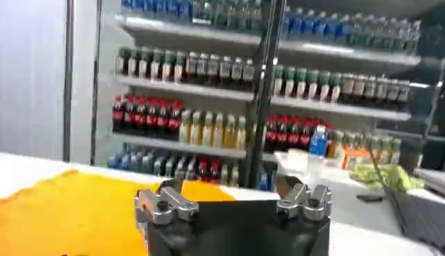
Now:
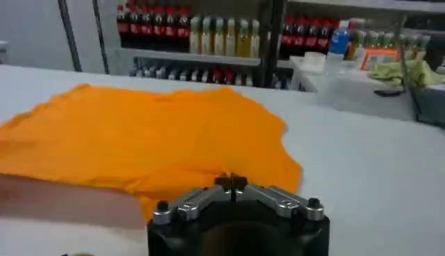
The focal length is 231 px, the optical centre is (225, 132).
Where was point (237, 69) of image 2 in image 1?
[223, 160]
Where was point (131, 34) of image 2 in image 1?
[125, 122]
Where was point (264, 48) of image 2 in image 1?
[250, 142]
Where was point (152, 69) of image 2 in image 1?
[139, 154]
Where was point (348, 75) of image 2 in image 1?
[331, 175]
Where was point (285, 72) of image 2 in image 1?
[270, 165]
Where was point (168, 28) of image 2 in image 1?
[160, 118]
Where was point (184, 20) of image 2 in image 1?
[176, 113]
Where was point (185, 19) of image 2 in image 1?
[177, 111]
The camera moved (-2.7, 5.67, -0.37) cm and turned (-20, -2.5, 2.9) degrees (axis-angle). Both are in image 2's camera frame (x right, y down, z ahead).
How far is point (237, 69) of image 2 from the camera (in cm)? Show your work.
Match in image 1: (223, 160)
Lens distortion: small
Corrected for the turn = (223, 160) rotated by (20, 2.5, -2.9) degrees = (233, 78)
Shift in y = 78 − 69 = 9 px, too small to triangulate
Depth by eye ≈ 157.3 cm
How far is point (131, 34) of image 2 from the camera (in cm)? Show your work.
Match in image 1: (125, 122)
Lens distortion: small
Corrected for the turn = (125, 122) rotated by (20, 2.5, -2.9) degrees = (127, 43)
Shift in y = 43 − 34 = 9 px, too small to triangulate
Depth by eye ≈ 138.4 cm
